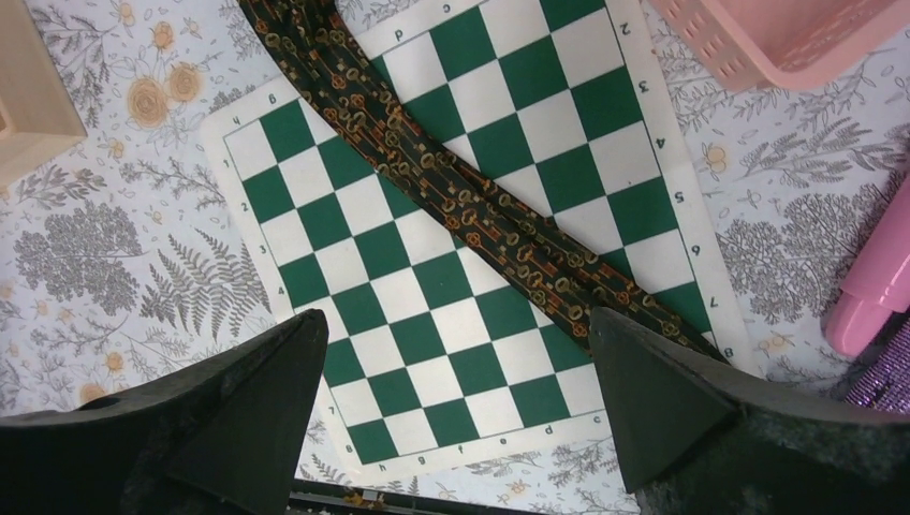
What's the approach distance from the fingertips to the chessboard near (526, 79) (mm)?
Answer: Measured along the approach axis, the fingertips are short of the chessboard near (526, 79) by 209 millimetres.
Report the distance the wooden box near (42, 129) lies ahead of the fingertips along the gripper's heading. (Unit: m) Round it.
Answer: In the gripper's forward direction, the gap from the tips to the wooden box near (42, 129) measures 0.24 metres.
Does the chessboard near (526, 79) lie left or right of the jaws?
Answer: The chessboard near (526, 79) lies to the gripper's right.
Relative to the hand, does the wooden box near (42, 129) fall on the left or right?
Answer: Measured against the claw, the wooden box near (42, 129) lies left.
